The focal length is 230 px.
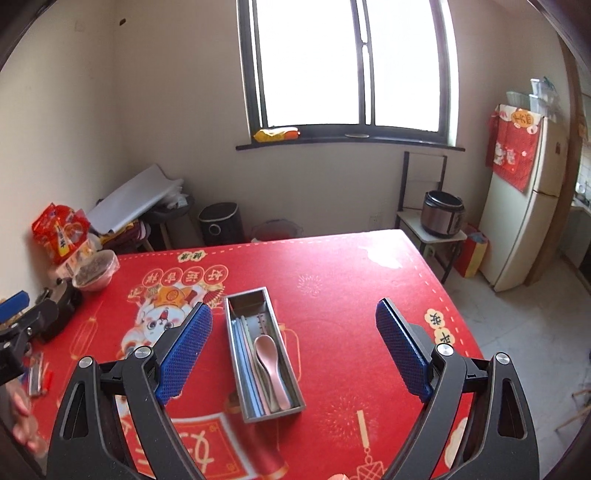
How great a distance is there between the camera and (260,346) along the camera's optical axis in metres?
0.38

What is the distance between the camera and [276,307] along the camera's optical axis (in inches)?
19.54

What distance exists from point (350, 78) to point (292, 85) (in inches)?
14.35

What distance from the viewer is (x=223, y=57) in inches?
34.98

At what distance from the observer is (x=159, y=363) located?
0.07 metres

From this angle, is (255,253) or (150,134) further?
(150,134)

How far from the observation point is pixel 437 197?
1.15 m

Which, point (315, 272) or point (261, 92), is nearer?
point (315, 272)

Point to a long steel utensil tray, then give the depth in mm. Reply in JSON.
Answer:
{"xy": [289, 374], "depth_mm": 324}

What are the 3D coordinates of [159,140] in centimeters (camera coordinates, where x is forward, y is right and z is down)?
(111.1, -80.7, -63.7)

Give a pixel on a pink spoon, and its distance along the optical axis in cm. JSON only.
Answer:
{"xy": [268, 356], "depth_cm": 37.0}

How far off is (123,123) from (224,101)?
69.9 cm

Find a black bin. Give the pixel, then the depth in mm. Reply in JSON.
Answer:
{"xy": [220, 223], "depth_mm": 1190}

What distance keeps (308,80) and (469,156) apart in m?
1.26

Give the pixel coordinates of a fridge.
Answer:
[528,207]

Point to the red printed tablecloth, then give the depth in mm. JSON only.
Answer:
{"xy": [332, 266], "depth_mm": 593}

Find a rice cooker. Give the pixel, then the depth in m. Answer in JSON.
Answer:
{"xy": [443, 214], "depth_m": 1.056}

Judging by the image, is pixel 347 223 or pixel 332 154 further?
pixel 347 223

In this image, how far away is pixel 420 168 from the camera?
4.218 ft

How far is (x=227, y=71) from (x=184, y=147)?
0.51 meters

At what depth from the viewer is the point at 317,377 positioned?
0.35m

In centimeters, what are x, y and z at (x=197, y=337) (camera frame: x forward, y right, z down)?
(9.7, -4.6, 4.5)

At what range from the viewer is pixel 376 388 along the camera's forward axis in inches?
12.46
